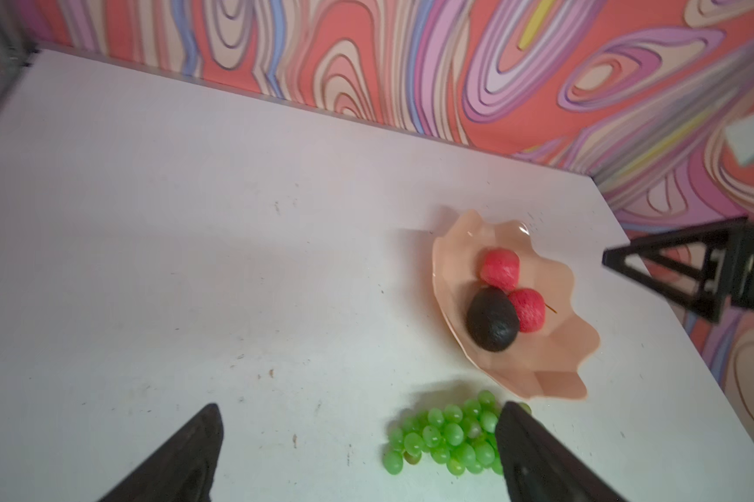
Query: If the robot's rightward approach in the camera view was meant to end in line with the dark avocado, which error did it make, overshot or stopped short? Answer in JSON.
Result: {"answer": "stopped short"}
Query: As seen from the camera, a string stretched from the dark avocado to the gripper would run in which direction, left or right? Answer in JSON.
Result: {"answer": "left"}
